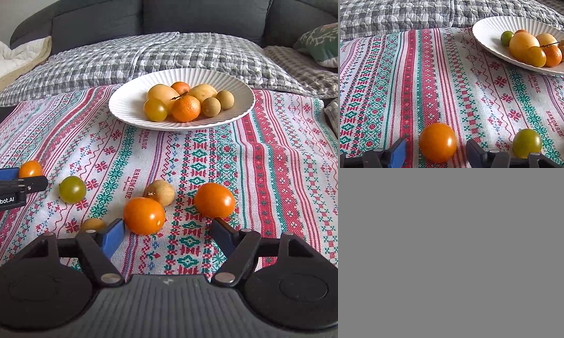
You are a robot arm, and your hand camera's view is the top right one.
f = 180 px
Q: How wide do my fingers need to spread to hold the orange tomato at (438, 142)?
A: ~32 mm.
Q: I'd like the distance from the camera to the orange tomato at (438, 142).
A: ~143 mm.
